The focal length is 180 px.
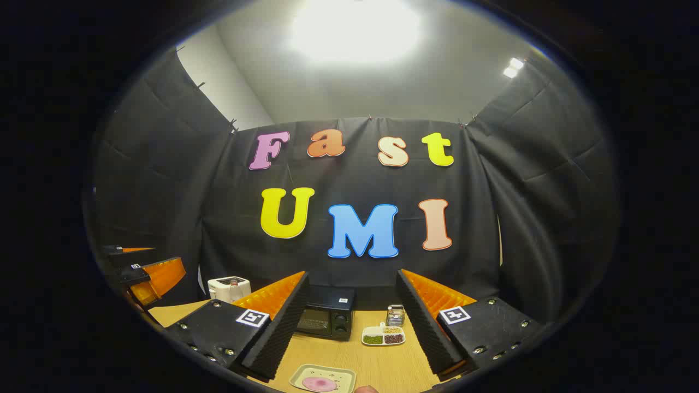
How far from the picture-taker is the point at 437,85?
5.072ft

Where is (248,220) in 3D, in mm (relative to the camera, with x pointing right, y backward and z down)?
(-586, -867, 130)

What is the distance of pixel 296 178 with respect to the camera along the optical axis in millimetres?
1003

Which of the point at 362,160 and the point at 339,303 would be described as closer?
the point at 339,303

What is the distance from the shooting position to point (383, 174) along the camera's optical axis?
100.8 cm

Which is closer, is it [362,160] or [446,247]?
[446,247]

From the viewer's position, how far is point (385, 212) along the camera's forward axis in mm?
882

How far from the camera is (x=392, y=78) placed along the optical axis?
1681 mm

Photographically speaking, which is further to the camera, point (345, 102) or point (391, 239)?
point (345, 102)

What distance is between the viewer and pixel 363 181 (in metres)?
0.986

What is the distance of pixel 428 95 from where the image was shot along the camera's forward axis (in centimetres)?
176.9

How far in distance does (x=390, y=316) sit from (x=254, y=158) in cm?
127.1

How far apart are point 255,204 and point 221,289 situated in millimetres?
575

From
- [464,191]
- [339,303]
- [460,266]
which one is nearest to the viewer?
[339,303]

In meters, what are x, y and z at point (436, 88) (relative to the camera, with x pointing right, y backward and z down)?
(1.076, -1.608, -1.624)

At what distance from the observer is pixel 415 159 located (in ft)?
3.527

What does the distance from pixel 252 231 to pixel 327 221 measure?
44.1 centimetres

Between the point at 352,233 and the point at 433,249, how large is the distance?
43.1 cm

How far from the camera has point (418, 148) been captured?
1136mm

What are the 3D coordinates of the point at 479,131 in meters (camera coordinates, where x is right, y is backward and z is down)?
(1.070, -1.067, -0.659)

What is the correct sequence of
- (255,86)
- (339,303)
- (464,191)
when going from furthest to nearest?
(255,86), (464,191), (339,303)

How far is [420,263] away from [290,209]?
754mm

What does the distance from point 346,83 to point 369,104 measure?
49.7cm
